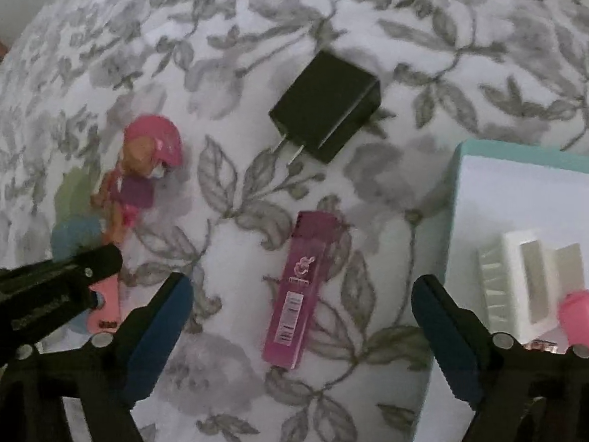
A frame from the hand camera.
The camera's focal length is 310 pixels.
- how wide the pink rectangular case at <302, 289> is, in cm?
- In reality, the pink rectangular case at <302, 289> is 1.9 cm wide.
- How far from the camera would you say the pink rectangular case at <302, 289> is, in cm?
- The pink rectangular case at <302, 289> lies at roughly 13.9 cm from the camera.
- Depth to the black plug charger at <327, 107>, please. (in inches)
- In camera coordinates, the black plug charger at <327, 107> has a depth of 5.9 in.
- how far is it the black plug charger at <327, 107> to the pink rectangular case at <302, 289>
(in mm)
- The estimated distance from the pink rectangular case at <302, 289> to the black plug charger at <327, 107> is 89 mm.
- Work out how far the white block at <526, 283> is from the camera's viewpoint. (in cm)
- The distance from the camera to the white block at <526, 283> is 9.8 cm.
